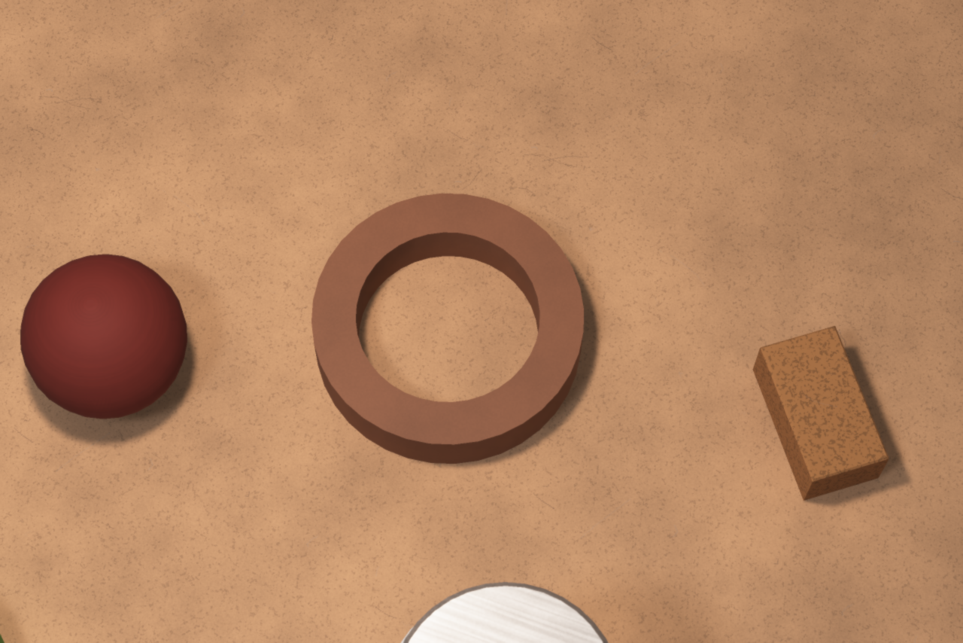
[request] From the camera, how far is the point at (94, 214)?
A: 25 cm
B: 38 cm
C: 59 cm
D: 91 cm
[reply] D
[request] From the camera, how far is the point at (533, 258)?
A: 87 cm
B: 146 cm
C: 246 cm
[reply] A
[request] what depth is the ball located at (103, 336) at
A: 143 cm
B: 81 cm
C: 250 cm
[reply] B
